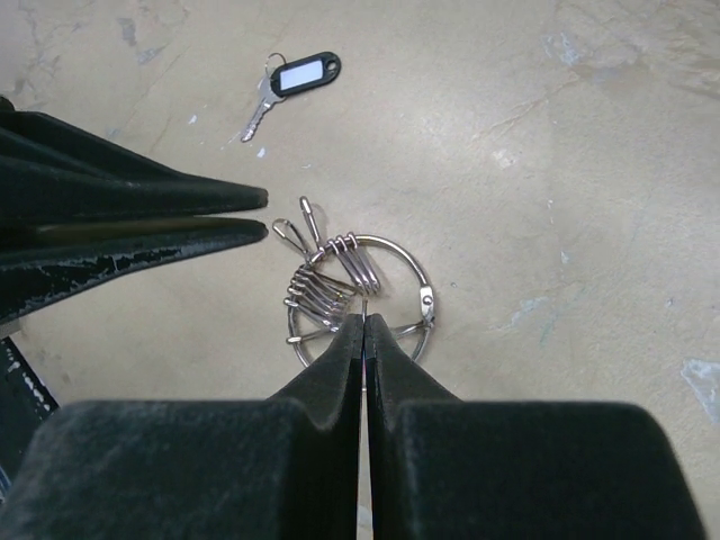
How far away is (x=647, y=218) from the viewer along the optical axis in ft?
0.639

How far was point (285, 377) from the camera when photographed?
0.818 feet

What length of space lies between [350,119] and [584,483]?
0.258 metres

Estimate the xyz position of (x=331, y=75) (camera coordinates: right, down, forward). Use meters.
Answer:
(-0.023, -0.124, 0.273)

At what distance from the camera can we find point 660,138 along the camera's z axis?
198 millimetres

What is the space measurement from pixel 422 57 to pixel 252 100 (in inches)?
4.63

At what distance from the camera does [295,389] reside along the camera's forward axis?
0.275 feet

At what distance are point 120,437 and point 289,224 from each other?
9.37 inches

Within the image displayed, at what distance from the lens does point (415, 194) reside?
23.9cm

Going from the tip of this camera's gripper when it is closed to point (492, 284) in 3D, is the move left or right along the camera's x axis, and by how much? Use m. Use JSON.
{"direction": "right", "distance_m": 0.062}

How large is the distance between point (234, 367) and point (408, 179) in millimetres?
150

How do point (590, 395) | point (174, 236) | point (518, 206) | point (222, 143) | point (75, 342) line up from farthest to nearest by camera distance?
point (75, 342) → point (222, 143) → point (518, 206) → point (590, 395) → point (174, 236)

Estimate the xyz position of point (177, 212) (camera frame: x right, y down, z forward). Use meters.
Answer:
(-0.050, -0.017, 0.115)

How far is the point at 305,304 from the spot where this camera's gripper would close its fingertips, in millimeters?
108

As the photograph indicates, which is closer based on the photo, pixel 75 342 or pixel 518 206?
pixel 518 206

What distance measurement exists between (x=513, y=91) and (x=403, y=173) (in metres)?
0.071

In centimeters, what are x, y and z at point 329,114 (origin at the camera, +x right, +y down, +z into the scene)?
(-2.4, -9.9, 27.0)

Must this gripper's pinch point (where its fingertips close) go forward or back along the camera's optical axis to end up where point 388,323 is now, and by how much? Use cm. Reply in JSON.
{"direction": "forward", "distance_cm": 8.2}

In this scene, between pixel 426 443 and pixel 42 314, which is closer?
pixel 426 443

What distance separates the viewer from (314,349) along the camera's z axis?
0.808 ft

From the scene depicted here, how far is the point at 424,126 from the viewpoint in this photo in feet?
0.801

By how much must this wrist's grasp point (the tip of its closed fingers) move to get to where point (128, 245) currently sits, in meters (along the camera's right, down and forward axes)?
(-0.060, -0.024, -0.037)

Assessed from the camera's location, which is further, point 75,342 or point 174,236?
point 75,342

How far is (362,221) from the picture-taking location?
0.248 meters

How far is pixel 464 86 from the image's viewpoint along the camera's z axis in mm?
240

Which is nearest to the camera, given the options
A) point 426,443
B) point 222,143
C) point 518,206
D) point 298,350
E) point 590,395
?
point 426,443

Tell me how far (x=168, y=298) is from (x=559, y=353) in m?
0.240
